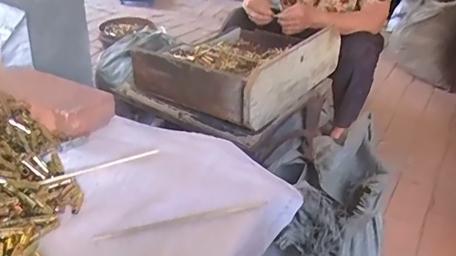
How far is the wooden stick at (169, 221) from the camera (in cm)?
53.2
